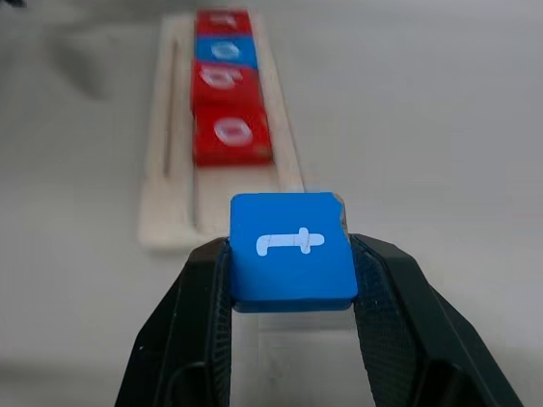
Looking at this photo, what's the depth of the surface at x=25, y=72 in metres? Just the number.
0.194

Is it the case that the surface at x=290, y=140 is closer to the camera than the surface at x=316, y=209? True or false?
False

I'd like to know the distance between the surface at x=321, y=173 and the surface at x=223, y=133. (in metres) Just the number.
0.044

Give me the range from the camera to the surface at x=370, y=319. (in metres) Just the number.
0.081

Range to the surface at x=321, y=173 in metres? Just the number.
0.160

